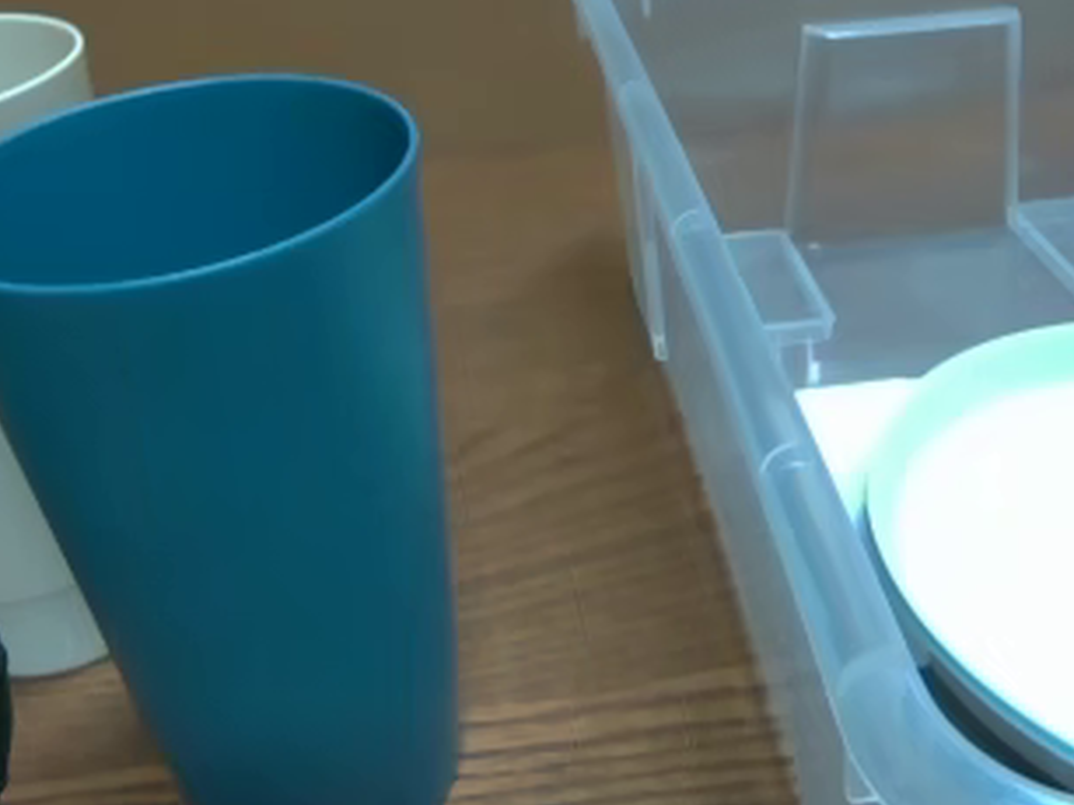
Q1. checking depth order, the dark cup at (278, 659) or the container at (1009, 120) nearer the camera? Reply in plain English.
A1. I'd say the dark cup.

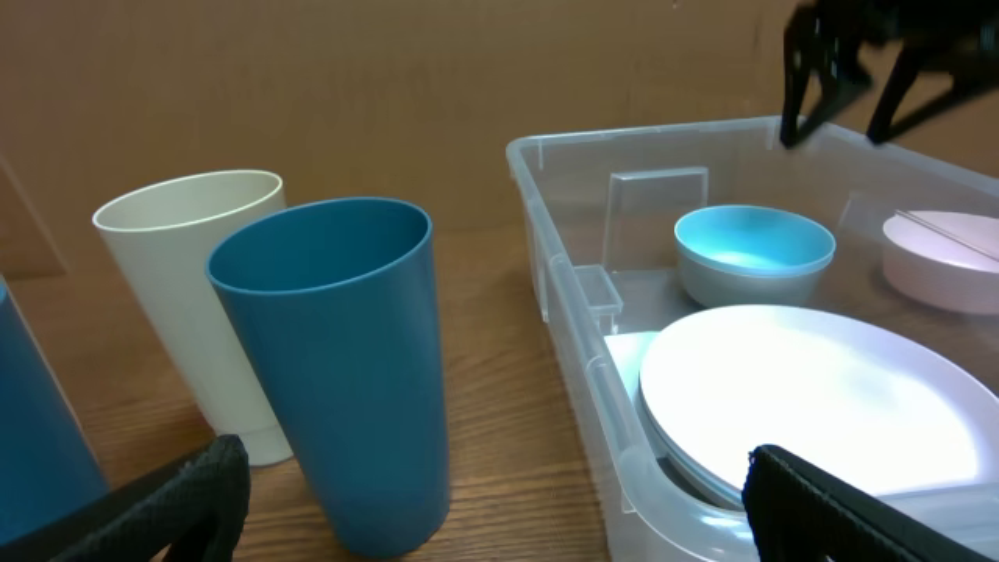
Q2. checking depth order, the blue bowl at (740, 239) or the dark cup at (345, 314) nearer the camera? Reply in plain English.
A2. I'd say the dark cup.

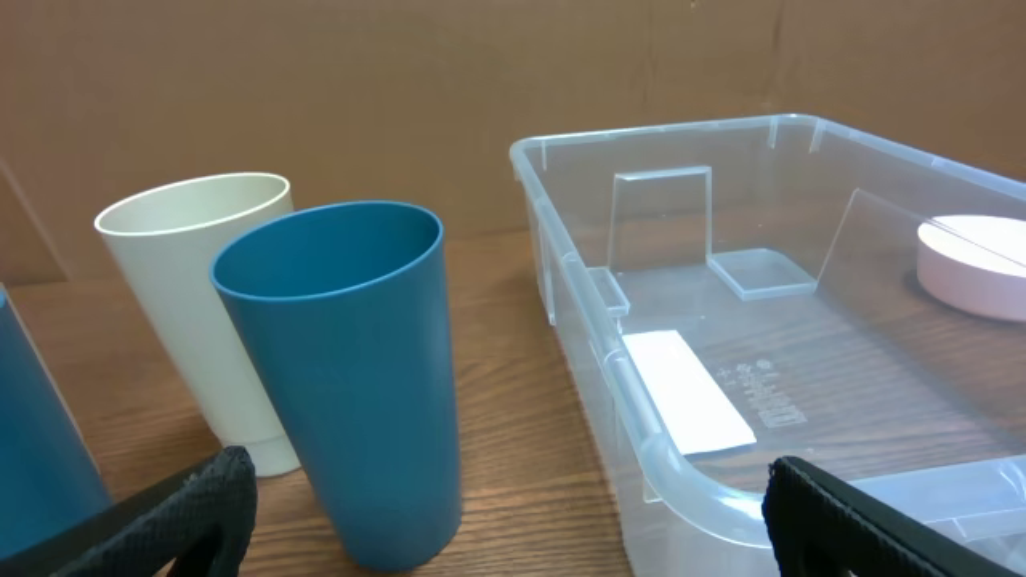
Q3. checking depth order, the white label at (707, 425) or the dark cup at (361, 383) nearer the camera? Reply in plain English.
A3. I'd say the dark cup.

